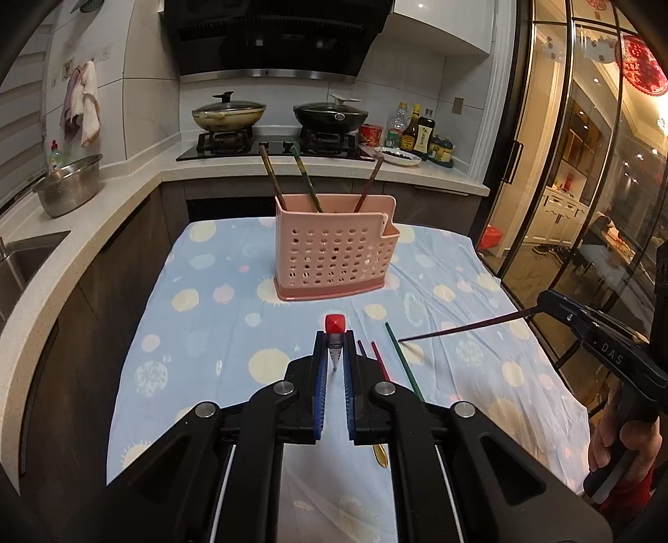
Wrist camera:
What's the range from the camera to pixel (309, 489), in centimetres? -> ~18.2 cm.
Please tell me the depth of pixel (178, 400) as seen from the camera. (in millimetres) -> ~228 mm.
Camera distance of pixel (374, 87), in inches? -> ~44.1 in.
